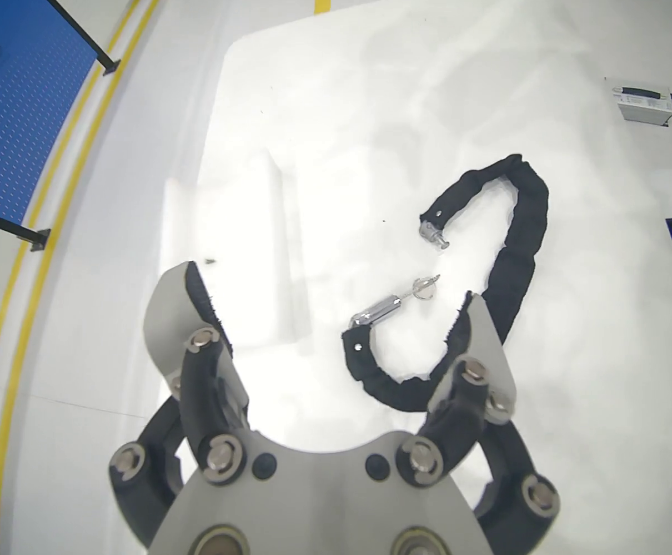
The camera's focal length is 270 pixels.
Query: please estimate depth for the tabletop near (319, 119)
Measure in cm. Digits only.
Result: 40.4
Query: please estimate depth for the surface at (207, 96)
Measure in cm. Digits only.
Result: 147.2
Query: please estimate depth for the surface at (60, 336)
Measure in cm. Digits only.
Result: 119.3
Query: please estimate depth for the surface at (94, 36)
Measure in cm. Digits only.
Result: 176.4
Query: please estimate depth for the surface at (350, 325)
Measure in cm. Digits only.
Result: 29.9
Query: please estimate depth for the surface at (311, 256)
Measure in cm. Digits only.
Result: 34.1
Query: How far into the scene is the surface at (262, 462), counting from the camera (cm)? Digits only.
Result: 6.0
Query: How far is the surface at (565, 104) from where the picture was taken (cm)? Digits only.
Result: 32.9
